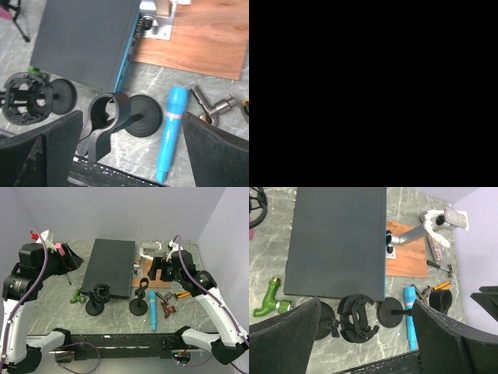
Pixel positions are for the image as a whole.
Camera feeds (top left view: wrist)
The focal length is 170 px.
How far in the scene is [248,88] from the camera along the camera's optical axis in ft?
1.15

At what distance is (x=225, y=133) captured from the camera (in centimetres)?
8.9

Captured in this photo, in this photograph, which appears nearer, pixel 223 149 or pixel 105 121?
pixel 223 149

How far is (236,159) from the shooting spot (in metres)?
0.06

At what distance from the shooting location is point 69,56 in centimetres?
45.6

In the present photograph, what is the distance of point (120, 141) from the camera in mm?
461

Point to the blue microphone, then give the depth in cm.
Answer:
[170, 128], 38.0 cm

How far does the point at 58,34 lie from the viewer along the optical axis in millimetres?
472

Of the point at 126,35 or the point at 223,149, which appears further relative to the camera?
the point at 126,35

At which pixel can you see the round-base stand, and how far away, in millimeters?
[145,114], 418 millimeters

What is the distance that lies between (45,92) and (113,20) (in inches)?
8.95

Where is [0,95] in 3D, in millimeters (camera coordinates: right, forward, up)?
(-251, 360, -4)

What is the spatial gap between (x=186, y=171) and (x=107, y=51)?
1.134 ft

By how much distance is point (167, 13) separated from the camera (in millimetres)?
343

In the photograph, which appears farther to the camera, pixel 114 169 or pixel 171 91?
pixel 114 169

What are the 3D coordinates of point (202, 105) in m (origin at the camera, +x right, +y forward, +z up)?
(0.179, 0.371, -0.027)

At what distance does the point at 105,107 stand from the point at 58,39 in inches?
12.50

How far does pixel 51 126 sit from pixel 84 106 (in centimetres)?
40.5

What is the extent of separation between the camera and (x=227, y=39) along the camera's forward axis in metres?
0.36
